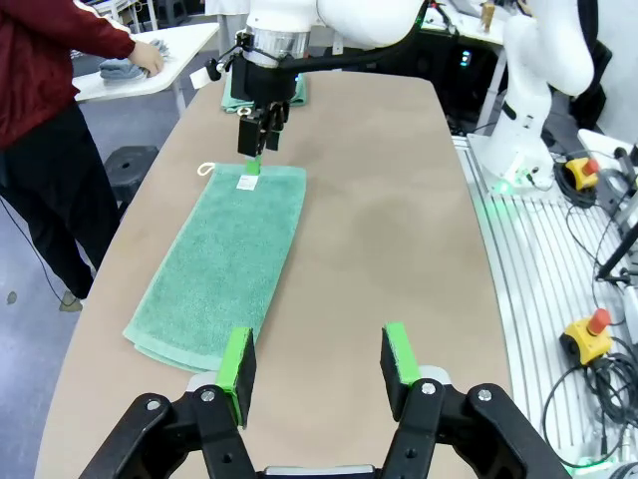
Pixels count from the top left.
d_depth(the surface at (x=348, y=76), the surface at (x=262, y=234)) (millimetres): 332
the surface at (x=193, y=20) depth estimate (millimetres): 3609
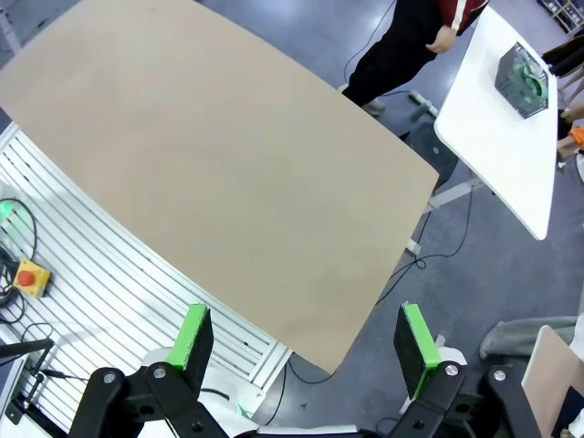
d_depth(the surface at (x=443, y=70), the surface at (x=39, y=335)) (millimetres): 1595
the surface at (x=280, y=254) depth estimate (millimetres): 688
